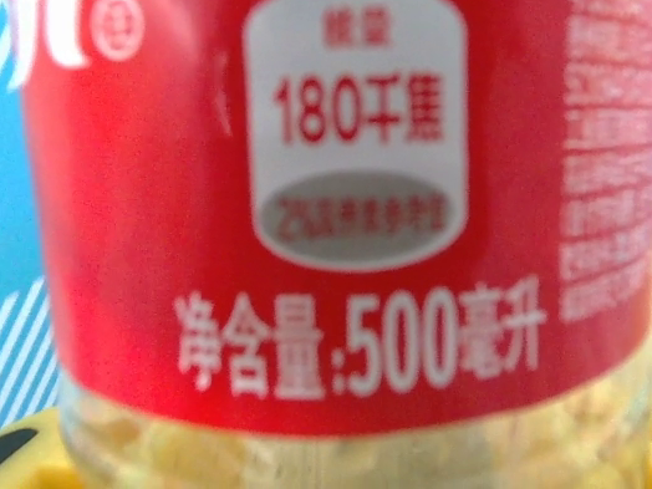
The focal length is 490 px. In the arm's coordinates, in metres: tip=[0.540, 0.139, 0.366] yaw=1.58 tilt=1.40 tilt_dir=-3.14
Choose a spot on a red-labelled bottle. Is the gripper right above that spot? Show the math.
Red-labelled bottle: pixel (347, 166)
Where the gripper would land: (367, 376)
Gap right in the image: about -0.005 m
Gap up in the image: about -0.010 m, after correcting for the viewing angle (in raw pixels, the point is above the landing spot)
Image right, in the arm's axes = (cos(yaw), sin(yaw)) = (cos(1.58), sin(1.58)) = (-0.009, 1.000)
Image up, in the arm's axes = (-sin(yaw), cos(yaw)) = (-1.000, -0.009)
Move = gap right * image right + gap up * image up = -0.005 * (-0.009, 1.000) + (-0.010) * (-1.000, -0.009) = (0.010, -0.005) m
Goal = tip + move = (0.540, 0.139) + (0.010, -0.005) = (0.550, 0.134) m
Distance to move = sqrt(0.010^2 + (-0.005)^2) = 0.011 m
Lined up (within 0.02 m)? 0.011 < 0.02, so yes
